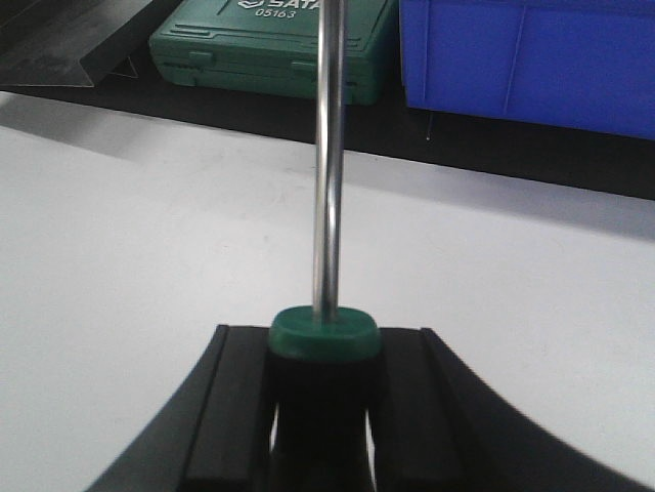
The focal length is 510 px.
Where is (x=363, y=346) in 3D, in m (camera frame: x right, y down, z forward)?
(0.007, 0.024, 0.103)

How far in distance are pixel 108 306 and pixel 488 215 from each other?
1.463 feet

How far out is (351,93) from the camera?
0.687 metres

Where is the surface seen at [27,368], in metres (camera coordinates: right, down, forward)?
(-0.309, 0.145, 0.529)

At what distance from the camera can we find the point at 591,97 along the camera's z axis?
0.579m

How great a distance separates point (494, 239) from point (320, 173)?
50.5 cm

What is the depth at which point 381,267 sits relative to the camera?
1.864ft

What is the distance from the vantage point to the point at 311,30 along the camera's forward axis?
69.7 cm

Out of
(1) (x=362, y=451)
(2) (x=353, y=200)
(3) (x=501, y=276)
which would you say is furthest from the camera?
(2) (x=353, y=200)

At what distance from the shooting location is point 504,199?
61.4 cm

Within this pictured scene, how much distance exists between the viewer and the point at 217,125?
0.761 metres

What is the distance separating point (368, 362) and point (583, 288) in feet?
1.621

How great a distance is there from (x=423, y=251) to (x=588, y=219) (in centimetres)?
19.1

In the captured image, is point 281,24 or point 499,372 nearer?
point 499,372

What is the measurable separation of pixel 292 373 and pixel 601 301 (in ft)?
1.643

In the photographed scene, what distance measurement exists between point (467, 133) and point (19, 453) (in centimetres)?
59.6

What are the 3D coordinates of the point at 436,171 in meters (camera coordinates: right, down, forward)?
(0.141, -0.073, 0.657)

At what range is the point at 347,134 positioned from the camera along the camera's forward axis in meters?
0.699

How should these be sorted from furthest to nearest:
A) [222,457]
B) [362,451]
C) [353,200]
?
1. [353,200]
2. [362,451]
3. [222,457]

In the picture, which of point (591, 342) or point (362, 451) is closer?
point (362, 451)

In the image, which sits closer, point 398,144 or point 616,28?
point 616,28

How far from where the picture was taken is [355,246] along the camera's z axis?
59.1 cm

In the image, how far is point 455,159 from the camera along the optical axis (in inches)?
25.73
